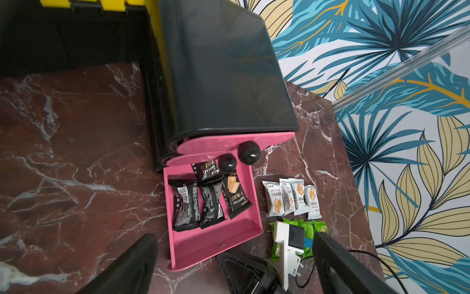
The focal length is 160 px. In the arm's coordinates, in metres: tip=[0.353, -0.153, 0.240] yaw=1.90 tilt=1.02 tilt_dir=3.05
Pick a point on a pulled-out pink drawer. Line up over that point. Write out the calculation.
Pulled-out pink drawer: at (216, 241)
Where the gripper would land: (157, 231)
Gap right in the picture ≈ 0.100 m
Gap up in the picture ≈ -0.017 m
Picture right, in the arm's axes = (cos(yaw), sin(yaw)) = (cos(1.90), sin(1.90)) = (-0.323, 0.946)
Picture up, in the arm's axes = (-sin(yaw), cos(yaw)) = (-0.946, -0.323)
Move = gap right × picture right + gap up × picture up = 0.100 × (-0.323, 0.946) + (-0.017) × (-0.946, -0.323) = (-0.016, 0.100) m
New position = tip + move = (0.353, -0.153) + (-0.016, 0.100) = (0.337, -0.053) m
Distance to move = √((-0.016)² + 0.100²) = 0.101 m
Already lined up (within 0.02 m)? 0.101 ≥ 0.02, so no
